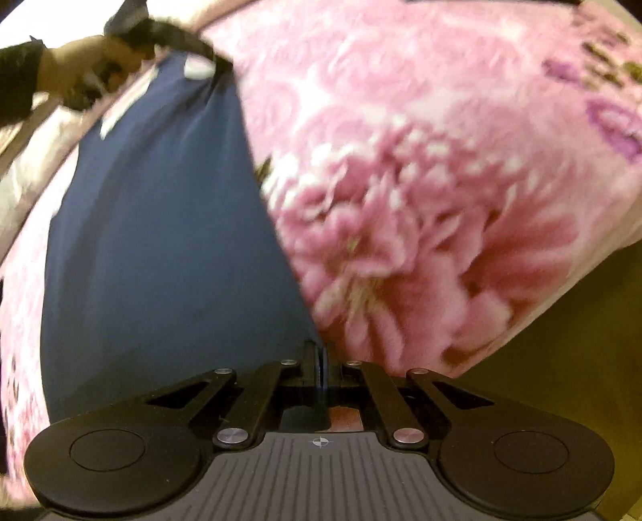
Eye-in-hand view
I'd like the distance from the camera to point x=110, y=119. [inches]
17.4

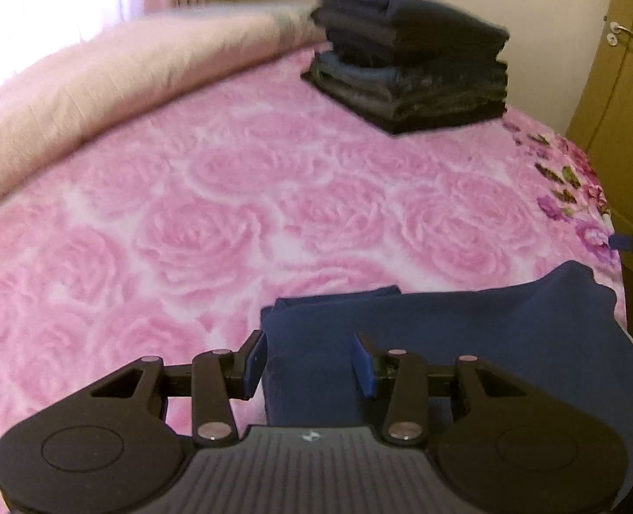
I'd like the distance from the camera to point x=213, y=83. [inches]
22.0

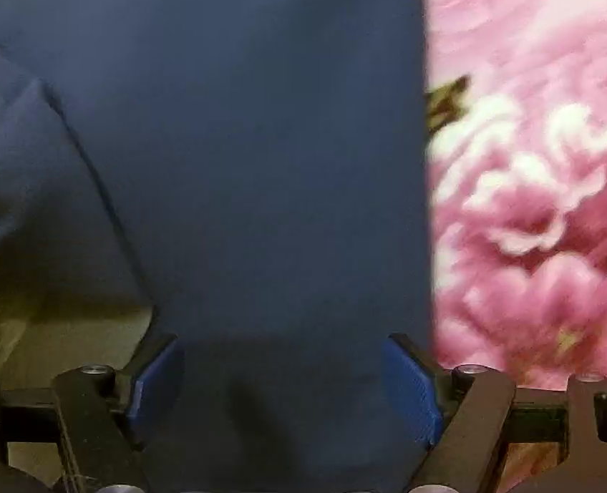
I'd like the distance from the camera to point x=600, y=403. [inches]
3.3

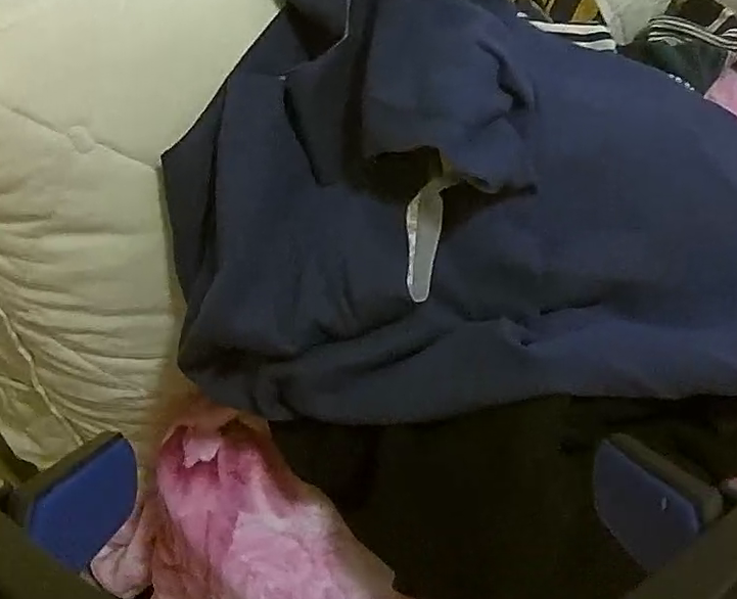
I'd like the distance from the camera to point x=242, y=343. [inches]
17.4

